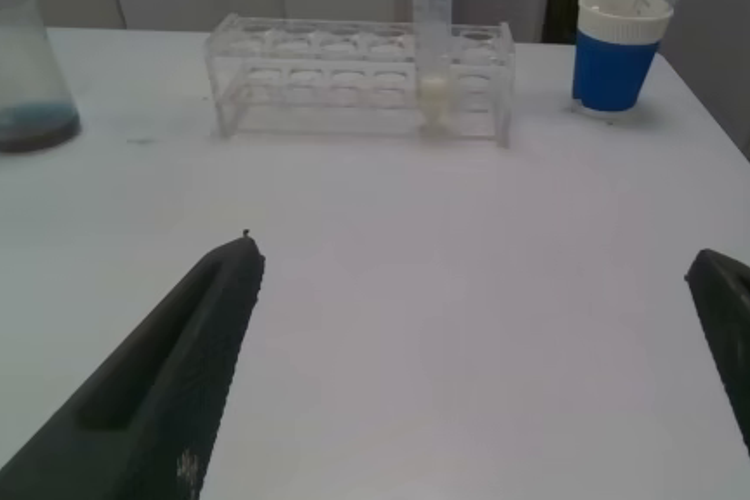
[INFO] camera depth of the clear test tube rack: 46.8 centimeters
